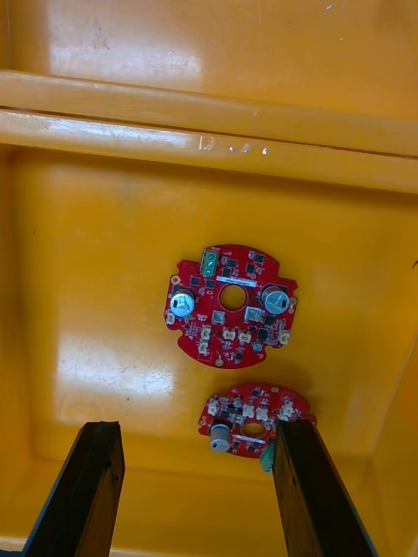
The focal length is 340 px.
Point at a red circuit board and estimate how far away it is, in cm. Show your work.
Location: (209, 333)
Endpoints: (168, 294), (293, 319)
Span in pixels = √((293 - 168)² + (319 - 294)²) = 127 px
True span ≈ 9.1 cm
Distance = focal length · true span / span in pixels = 340 · 9.1 / 127 = 24.4 cm
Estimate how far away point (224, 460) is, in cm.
30.4
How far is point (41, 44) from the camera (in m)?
0.203
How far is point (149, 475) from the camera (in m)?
0.308
